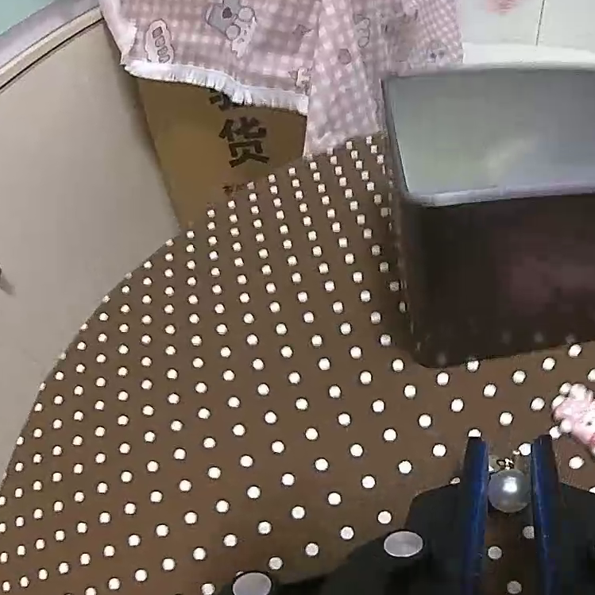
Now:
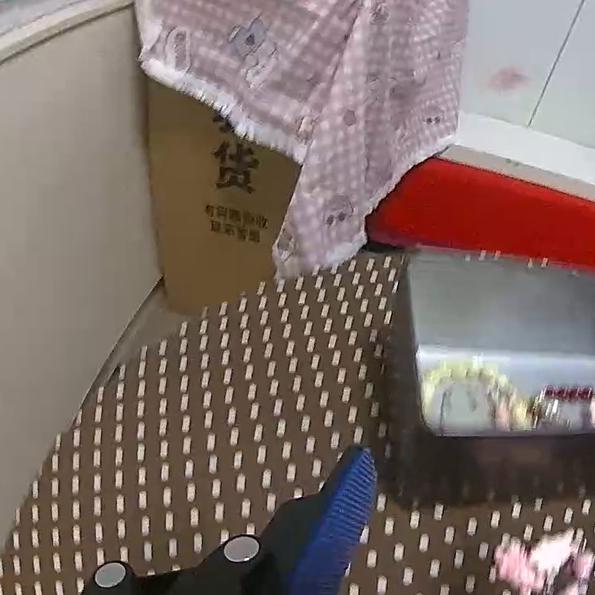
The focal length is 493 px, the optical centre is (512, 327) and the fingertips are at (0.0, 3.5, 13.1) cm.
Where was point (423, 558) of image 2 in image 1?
[459, 423]
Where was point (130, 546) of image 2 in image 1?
[134, 467]
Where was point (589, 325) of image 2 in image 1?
out of view
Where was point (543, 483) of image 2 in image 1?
out of view
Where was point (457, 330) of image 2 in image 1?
[468, 167]
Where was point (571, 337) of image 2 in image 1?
out of view
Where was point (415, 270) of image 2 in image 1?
[395, 93]
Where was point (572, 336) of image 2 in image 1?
out of view
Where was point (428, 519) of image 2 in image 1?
[461, 376]
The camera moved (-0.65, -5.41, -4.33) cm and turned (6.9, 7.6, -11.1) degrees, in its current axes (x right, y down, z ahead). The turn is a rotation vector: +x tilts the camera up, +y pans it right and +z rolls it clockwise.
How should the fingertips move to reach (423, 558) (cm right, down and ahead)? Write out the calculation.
Match in image 1: (459, 423)
Lens distortion: too large to triangulate
Estimated depth: about 18.8 cm
Right of the camera: about -3.7 cm
Down from the camera: about 9.7 cm
Offset = (right, down, depth) - fingertips = (-3.7, 9.7, 18.8) - (0.0, 3.5, 13.1) = (-3.7, 6.2, 5.7) cm
Between the fingers? no
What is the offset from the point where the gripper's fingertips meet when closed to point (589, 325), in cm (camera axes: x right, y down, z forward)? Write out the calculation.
Match in image 1: out of view, so can't triangulate
Estimated depth: about 28.0 cm
Right of the camera = (x - centre x) * depth / focal length = (589 - 512) * 28.0 / 493 = 4.4 cm
Down from the camera = (y - centre y) * depth / focal length = (325 - 327) * 28.0 / 493 = -0.1 cm
Offset = (right, down, depth) - fingertips = (4.4, -0.1, 28.0) - (0.0, 3.5, 13.1) = (4.4, -3.6, 14.9) cm
Between the fingers? no
